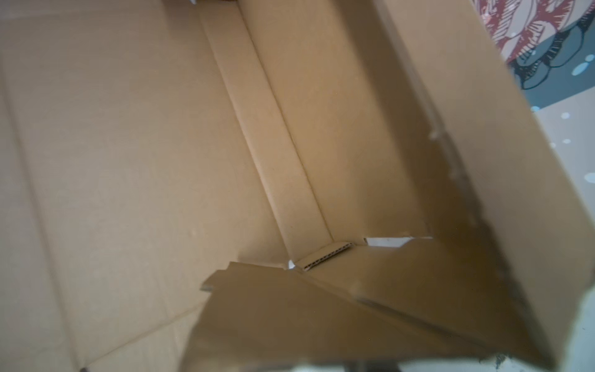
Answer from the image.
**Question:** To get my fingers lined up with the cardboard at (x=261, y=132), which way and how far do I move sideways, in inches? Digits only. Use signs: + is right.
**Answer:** -1.4

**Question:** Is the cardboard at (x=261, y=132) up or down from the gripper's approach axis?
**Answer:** up

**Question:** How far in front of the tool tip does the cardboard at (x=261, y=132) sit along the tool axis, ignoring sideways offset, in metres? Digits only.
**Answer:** 0.148

